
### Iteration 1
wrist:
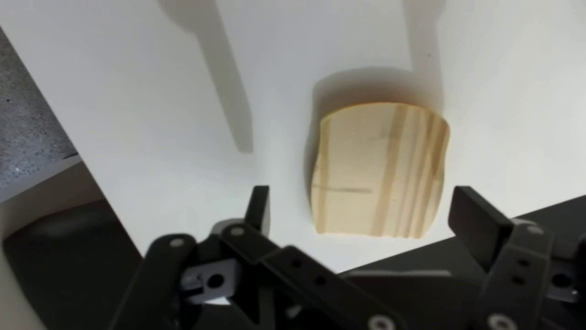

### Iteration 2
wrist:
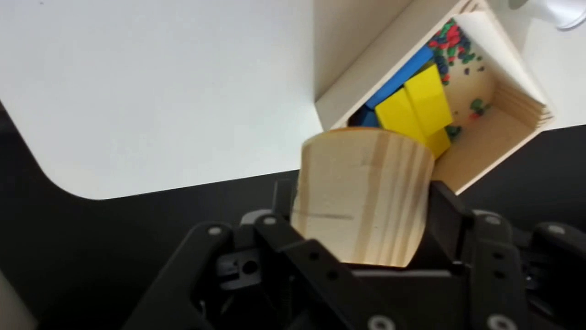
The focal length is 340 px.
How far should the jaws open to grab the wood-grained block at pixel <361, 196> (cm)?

6.3 cm

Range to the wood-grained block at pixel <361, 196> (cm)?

16.1 cm

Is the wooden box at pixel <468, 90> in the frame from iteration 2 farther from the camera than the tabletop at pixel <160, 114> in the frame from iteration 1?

Yes

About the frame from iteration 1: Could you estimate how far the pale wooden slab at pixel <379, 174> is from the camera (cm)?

16.8 cm

